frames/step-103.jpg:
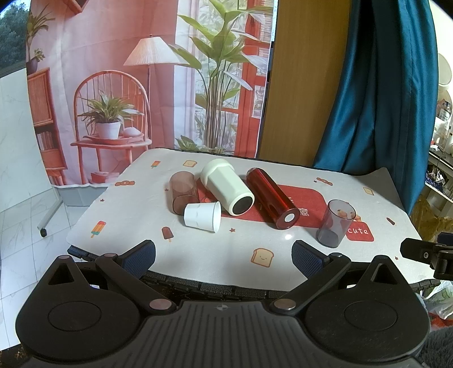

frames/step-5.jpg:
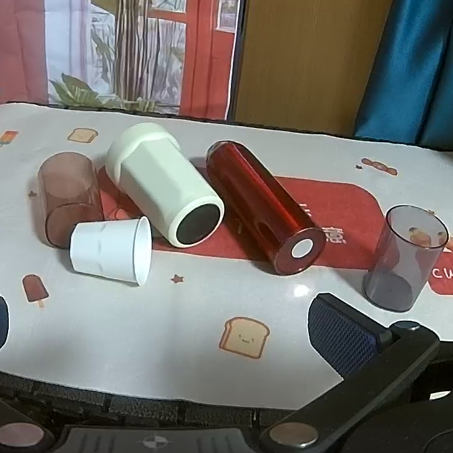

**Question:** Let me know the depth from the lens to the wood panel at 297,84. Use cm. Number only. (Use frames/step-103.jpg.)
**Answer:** 69.6

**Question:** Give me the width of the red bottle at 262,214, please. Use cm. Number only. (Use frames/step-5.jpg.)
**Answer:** 6.4

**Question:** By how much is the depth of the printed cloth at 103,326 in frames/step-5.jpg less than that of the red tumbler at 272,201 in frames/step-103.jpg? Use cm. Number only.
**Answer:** 7.8

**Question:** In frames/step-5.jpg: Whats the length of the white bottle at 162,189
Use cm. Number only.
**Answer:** 15.2

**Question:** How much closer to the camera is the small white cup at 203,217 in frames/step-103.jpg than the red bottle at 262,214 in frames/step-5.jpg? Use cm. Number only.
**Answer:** 6.7

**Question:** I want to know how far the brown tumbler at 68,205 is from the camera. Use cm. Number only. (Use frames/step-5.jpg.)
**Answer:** 46.0

